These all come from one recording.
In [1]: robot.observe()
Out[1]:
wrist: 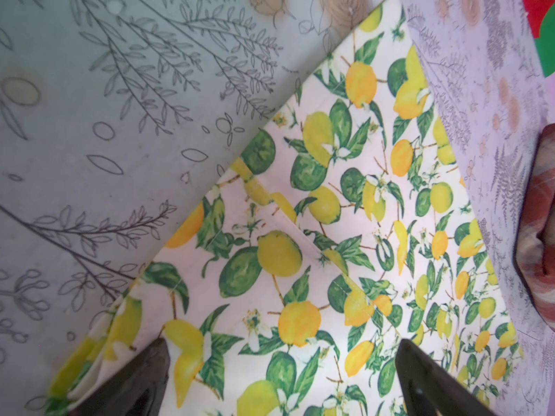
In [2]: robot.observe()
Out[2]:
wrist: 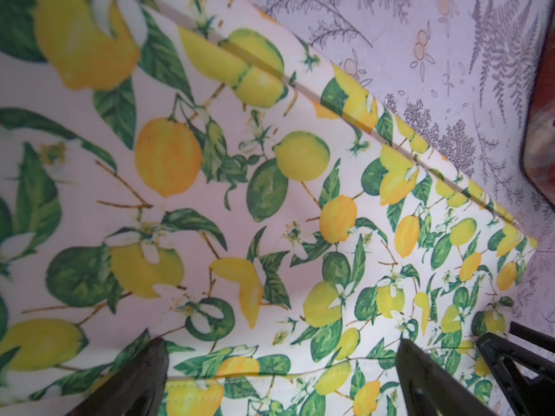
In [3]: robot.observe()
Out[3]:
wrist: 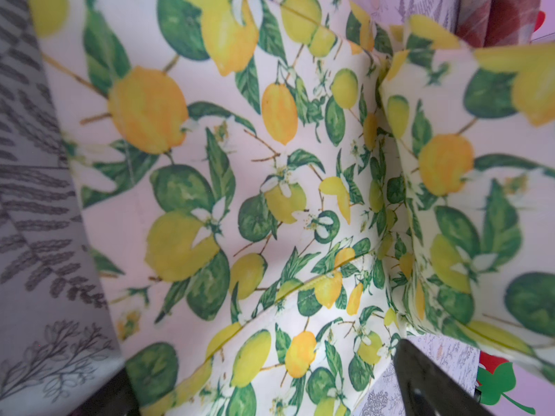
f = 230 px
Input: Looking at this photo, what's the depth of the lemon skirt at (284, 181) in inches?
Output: 4.3 in
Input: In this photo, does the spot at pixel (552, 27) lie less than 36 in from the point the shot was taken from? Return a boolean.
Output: true
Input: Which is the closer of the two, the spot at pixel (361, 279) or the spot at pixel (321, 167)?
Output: the spot at pixel (321, 167)
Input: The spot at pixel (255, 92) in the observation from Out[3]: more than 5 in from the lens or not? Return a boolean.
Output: false
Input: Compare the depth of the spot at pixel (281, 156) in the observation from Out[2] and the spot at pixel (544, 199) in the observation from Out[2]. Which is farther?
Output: the spot at pixel (544, 199) in the observation from Out[2]
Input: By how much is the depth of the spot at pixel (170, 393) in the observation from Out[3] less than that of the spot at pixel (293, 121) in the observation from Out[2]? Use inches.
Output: 1.0 in
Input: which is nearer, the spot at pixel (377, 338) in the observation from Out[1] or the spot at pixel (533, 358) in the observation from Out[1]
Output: the spot at pixel (377, 338) in the observation from Out[1]
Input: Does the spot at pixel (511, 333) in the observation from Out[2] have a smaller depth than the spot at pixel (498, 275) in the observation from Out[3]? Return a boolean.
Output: false
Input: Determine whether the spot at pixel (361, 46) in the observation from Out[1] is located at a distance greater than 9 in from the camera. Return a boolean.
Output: false
